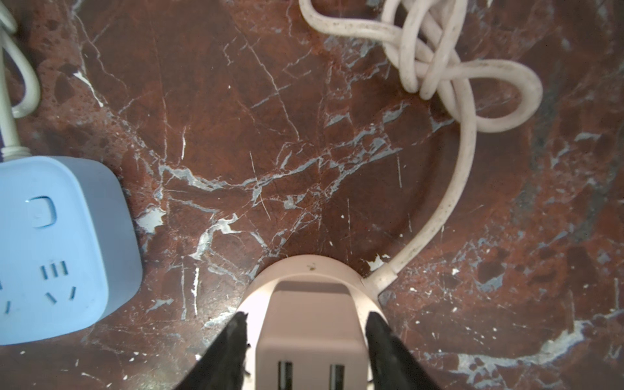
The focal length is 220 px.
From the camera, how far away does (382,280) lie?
0.439 ft

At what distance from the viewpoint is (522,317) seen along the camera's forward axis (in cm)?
14.7

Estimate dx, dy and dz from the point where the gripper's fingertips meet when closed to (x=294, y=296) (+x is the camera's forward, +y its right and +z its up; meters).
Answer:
(0.006, -0.003, 0.008)

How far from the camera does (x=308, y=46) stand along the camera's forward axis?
0.454 feet

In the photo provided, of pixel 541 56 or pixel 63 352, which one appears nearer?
pixel 541 56

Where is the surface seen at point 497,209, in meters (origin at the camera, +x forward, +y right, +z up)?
(0.142, 0.125, -0.008)

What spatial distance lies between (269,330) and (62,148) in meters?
0.184

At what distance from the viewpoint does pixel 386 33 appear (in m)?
0.109

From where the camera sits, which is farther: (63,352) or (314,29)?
(63,352)

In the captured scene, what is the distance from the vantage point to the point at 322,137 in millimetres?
143

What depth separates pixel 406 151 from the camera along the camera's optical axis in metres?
0.141

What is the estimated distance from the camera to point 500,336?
14.8 cm

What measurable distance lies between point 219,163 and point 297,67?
7.7 cm

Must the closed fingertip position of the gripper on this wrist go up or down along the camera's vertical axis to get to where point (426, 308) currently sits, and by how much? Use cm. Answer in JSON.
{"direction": "down", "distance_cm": 2.1}

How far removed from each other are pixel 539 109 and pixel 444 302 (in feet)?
0.422

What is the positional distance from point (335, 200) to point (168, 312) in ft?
0.460

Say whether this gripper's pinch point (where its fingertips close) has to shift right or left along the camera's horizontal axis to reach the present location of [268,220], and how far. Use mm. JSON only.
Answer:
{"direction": "left", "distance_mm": 23}

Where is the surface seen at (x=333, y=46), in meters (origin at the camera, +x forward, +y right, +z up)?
(0.138, 0.019, 0.088)

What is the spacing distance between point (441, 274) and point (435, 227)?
0.133 ft

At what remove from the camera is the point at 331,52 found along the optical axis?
13.8 centimetres

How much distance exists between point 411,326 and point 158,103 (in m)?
0.221

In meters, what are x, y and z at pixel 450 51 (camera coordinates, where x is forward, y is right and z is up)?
(0.104, 0.070, 0.065)

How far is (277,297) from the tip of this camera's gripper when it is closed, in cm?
1.4

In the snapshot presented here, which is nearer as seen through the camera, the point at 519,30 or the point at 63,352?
the point at 519,30

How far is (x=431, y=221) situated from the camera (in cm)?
12.9
